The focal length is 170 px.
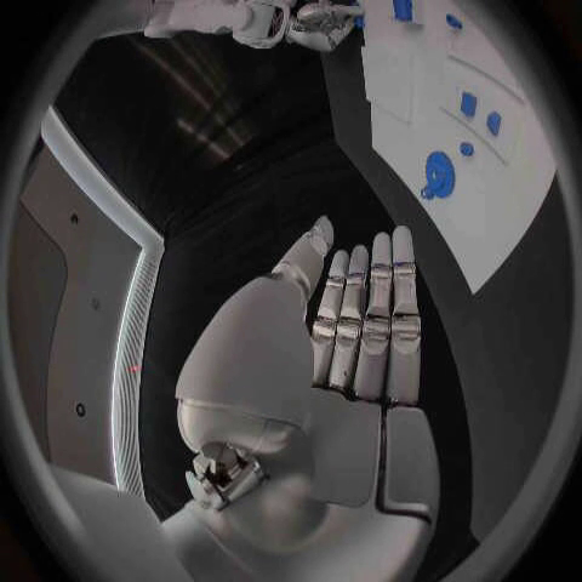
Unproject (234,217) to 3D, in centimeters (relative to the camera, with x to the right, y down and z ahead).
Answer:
(-41.6, -41.7, 108.2)

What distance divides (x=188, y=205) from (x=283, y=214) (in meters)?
0.937

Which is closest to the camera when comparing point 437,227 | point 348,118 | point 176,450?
point 437,227

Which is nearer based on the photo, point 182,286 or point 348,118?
point 348,118

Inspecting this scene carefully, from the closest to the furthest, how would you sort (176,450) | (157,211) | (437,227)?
(437,227) → (176,450) → (157,211)

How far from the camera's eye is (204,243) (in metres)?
1.139

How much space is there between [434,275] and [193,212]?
1.666 m

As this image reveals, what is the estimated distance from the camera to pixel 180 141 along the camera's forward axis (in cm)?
79.2

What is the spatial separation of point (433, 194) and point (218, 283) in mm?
1046

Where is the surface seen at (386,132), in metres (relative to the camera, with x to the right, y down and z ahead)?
(0.223, -0.307, 0.291)

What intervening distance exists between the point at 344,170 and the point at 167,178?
4.261 ft

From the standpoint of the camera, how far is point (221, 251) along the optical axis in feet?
3.406

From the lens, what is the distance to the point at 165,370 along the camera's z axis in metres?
0.975

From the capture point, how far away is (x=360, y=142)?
447mm

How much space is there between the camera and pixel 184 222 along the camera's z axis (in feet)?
4.345

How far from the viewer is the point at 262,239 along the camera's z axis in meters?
0.932

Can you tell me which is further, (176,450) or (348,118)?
(176,450)

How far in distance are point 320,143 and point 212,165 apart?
2.655 ft

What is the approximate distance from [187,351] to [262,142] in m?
1.266

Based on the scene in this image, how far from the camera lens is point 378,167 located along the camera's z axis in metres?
0.407

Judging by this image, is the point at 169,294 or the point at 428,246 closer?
the point at 428,246

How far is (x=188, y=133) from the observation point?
781 millimetres

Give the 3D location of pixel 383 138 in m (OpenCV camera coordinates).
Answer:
(0.230, -0.311, 0.316)
